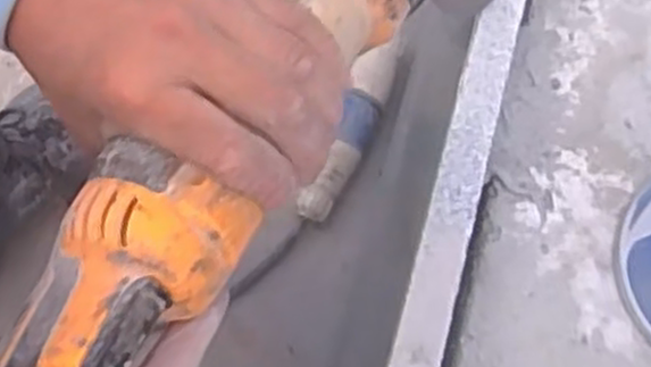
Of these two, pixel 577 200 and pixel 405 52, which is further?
pixel 405 52

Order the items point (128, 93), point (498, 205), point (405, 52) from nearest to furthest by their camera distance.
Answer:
point (128, 93) → point (498, 205) → point (405, 52)

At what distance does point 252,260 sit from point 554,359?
0.438 meters

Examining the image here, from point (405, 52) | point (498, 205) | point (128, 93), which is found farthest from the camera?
point (405, 52)

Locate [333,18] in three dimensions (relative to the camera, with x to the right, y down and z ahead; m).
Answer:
(0.003, -0.066, 0.346)

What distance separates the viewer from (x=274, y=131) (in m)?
0.304

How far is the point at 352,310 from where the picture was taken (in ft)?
2.686

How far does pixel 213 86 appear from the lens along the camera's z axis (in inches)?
11.59

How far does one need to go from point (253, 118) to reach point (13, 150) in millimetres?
468

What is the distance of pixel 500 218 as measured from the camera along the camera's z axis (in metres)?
0.430

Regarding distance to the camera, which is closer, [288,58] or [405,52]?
[288,58]

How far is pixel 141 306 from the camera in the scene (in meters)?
0.287

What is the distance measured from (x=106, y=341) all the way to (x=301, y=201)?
535mm

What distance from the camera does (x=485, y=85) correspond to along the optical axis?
1.323 ft

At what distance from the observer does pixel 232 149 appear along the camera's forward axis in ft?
0.935

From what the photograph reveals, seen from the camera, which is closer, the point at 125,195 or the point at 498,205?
the point at 125,195

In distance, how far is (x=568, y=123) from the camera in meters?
0.447

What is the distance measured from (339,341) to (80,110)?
53.1 centimetres

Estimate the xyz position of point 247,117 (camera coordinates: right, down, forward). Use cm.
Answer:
(-2.7, -2.3, 30.0)

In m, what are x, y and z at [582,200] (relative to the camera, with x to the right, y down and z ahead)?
(0.121, 0.007, 0.433)

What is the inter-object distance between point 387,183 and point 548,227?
42.1 cm

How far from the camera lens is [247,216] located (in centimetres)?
30.6

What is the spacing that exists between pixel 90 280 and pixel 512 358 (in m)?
0.206
